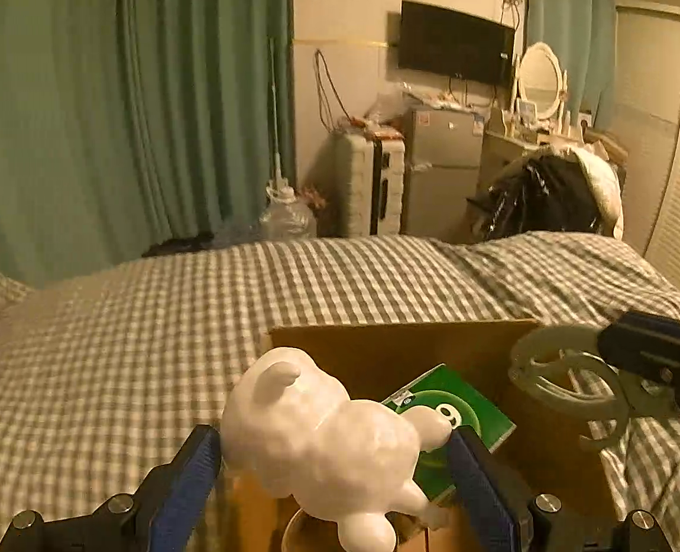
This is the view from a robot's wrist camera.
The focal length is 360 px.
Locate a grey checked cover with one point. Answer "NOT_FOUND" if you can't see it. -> (x=111, y=357)
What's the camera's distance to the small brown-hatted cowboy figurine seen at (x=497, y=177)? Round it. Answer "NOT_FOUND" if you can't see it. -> NOT_FOUND
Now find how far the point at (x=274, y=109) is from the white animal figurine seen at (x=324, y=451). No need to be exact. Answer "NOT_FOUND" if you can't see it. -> about 2121 mm
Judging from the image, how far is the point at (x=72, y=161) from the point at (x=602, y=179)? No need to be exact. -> about 1929 mm
